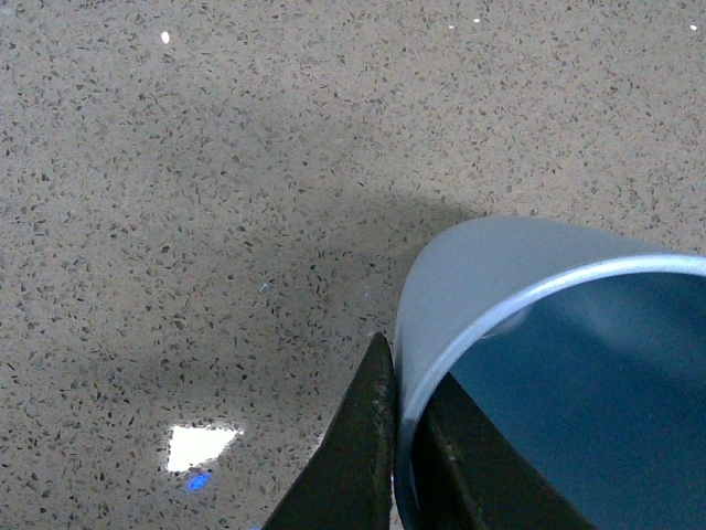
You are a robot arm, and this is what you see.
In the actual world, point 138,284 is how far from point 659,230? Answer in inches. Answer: 9.1
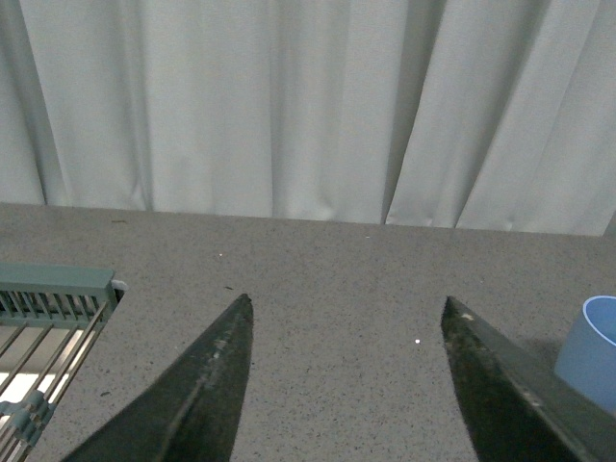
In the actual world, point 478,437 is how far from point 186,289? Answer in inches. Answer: 18.6
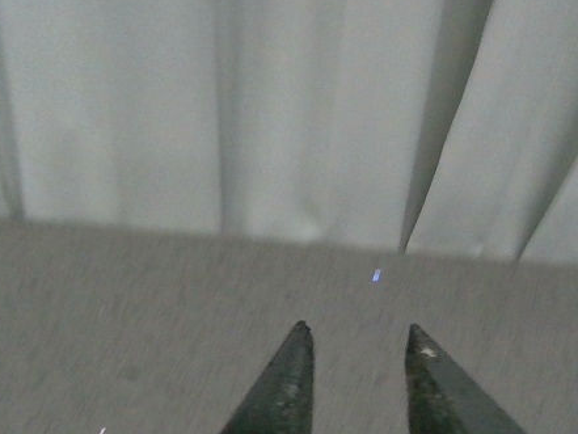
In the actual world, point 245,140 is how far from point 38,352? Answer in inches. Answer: 10.1
